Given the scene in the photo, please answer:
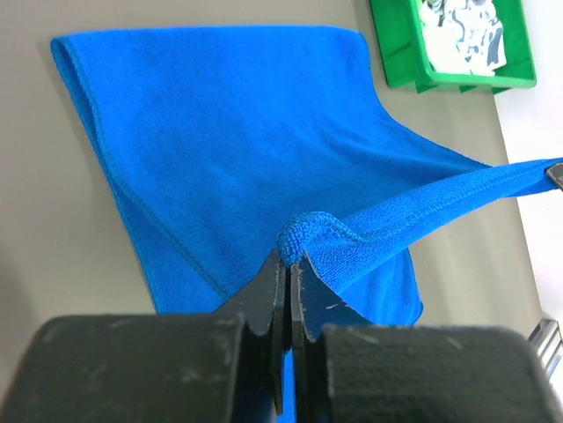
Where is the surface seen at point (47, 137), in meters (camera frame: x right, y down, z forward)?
(-0.150, -0.047, 0.214)

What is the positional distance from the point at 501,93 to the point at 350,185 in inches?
20.74

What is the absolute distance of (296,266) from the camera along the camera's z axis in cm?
11.9

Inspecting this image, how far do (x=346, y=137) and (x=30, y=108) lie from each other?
0.859 feet

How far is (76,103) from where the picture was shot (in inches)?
8.77

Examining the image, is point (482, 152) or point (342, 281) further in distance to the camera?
point (482, 152)

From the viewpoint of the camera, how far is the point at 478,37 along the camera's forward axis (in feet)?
1.776

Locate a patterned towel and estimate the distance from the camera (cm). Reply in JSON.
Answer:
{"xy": [463, 36], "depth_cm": 51.6}

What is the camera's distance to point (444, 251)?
1.565 feet

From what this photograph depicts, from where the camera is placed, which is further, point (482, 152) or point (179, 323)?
point (482, 152)

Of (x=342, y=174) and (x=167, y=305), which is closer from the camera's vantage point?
(x=167, y=305)

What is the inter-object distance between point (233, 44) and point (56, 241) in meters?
0.207

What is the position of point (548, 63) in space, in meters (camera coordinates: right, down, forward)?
(0.466, -0.264, 0.604)

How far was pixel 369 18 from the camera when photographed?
1.400 feet

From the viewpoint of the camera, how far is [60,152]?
8.53 inches

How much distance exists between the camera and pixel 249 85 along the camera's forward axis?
0.990 ft

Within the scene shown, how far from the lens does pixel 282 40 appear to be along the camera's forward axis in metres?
0.327

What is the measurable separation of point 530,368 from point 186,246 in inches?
9.08
